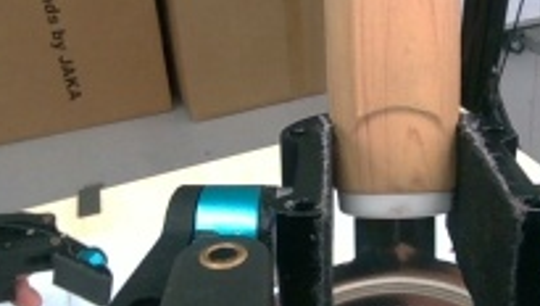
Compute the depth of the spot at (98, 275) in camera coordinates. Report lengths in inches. I'd say 13.8 inches.
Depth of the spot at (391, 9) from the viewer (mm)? 94 millimetres.
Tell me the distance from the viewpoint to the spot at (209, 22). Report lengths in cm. 181.7 centimetres or so.
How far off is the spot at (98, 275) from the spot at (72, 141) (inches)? Looks like 65.1 inches.
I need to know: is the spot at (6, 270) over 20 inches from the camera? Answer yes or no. no
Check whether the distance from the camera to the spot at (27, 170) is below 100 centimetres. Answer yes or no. no
